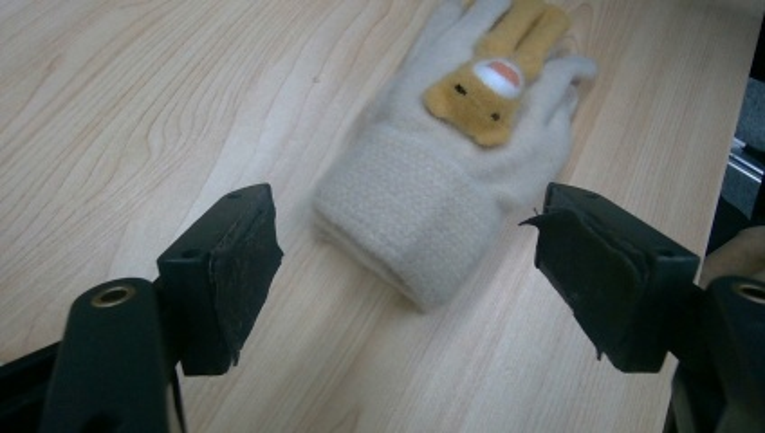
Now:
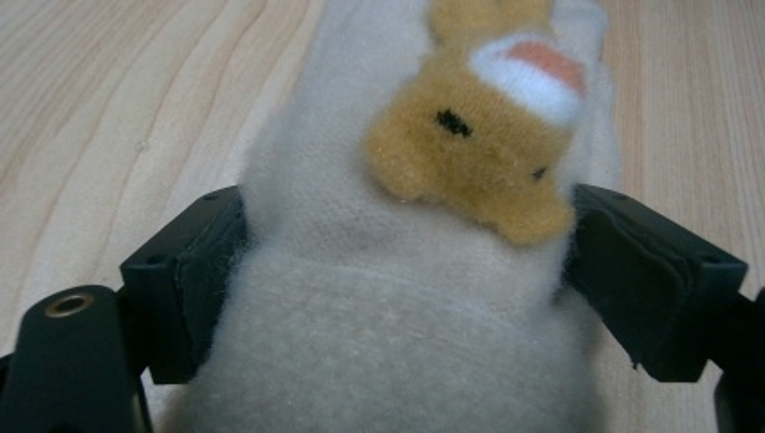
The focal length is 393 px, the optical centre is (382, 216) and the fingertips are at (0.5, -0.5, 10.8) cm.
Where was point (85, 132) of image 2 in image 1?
[289, 66]
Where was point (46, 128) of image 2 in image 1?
[270, 60]
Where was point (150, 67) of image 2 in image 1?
[322, 37]
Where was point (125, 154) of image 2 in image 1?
[307, 82]
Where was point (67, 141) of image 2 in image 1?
[280, 69]
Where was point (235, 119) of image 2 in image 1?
[364, 75]
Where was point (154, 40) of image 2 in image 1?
[325, 21]
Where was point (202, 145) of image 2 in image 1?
[346, 85]
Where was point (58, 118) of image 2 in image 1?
[276, 55]
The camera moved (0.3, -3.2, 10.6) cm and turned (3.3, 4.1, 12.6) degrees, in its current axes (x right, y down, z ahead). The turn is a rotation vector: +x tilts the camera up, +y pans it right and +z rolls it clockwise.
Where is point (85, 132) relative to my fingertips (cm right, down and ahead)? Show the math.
Same point in image 1: (289, 66)
Lens distortion: small
Without the rotation = (289, 66) rotated by (-3.3, -4.1, -12.6) degrees = (233, 115)
Shift in x = 233 − 85 = 148 px
Pixels from centre = 233 − 382 = -149 px
Depth = (focal length × move right − pixels from centre × move ahead) ÷ shift = (393 × 0.3 − (-149) × 10.6) ÷ 148 = (117.9 − (-1579.4)) ÷ 148 = 1697.3 ÷ 148 = 11.5 cm
Right of the camera = (x − centre x) × depth ÷ focal length = (85 − 382) × 11.5 ÷ 393 = -8.7 cm
Down from the camera = (y − centre y) × depth ÷ focal length = (132 − 216) × 11.5 ÷ 393 = -2.5 cm
Offset = (right, down, depth) − fingertips = (-8.7, -2.5, 11.5) − (0.5, -0.5, 10.8) = (-9.2, -2.0, 0.7) cm
If I closed now, would that point be between the fingertips? no
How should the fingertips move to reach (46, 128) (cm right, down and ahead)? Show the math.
Same point in image 1: (270, 60)
Lens distortion: small
Without the rotation = (270, 60) rotated by (-3.3, -4.1, -12.6) degrees = (212, 113)
Shift in x = 212 − 46 = 166 px
Pixels from centre = 212 − 382 = -170 px
Depth = (focal length × move right − pixels from centre × move ahead) ÷ shift = (393 × 0.3 − (-170) × 10.6) ÷ 166 = (117.9 − (-1802)) ÷ 166 = 1919.9 ÷ 166 = 11.6 cm
Right of the camera ≈ -10.1 cm
Down from the camera ≈ -2.6 cm
Offset = (right, down, depth) − fingertips = (-10.1, -2.6, 11.6) − (0.5, -0.5, 10.8) = (-10.6, -2.1, 0.8) cm
If I closed now, would that point be between the fingertips? no
